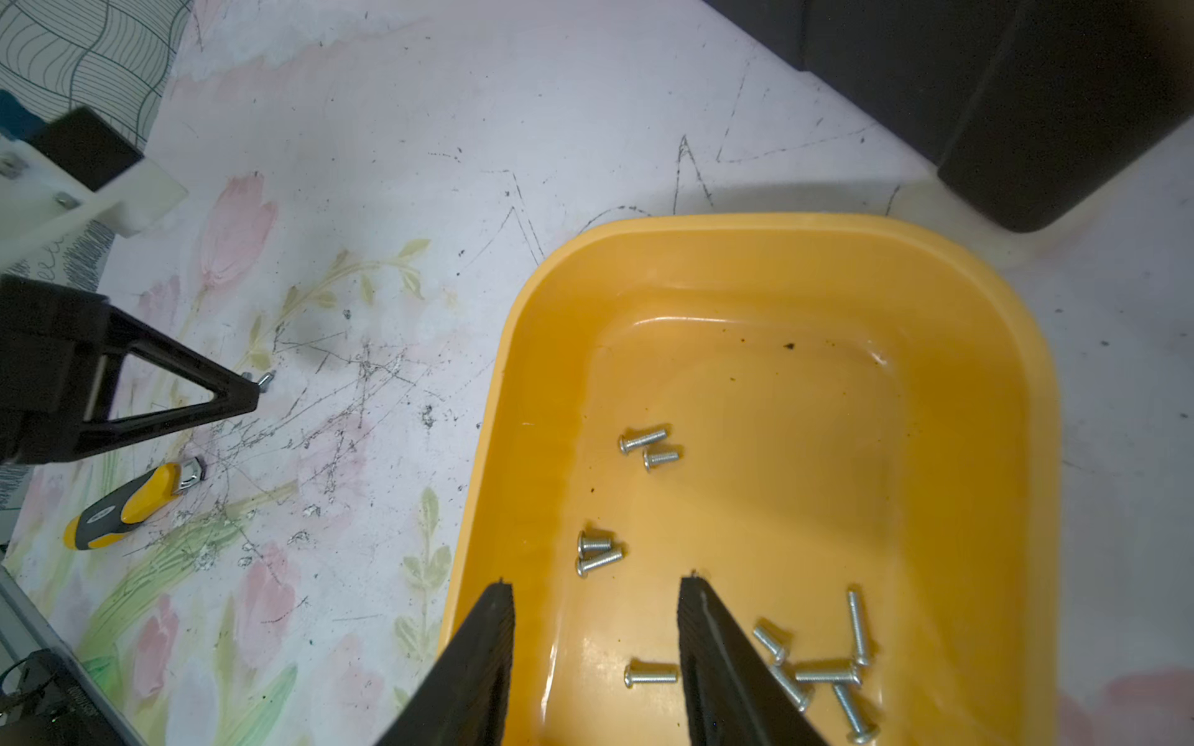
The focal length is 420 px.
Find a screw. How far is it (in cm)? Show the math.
Pixel: (657, 436)
Opposite edges: (619, 446), (666, 436)
Apparent size = √((666 − 619)² + (446 − 436)²) = 48 px
Actual size ≈ 2.3 cm
Distance from the camera = focal length × actual size / apparent size = 420 × 2.3 / 48 = 20.1 cm
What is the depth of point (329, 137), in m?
0.358
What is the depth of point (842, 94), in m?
0.190
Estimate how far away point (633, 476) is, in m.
0.200
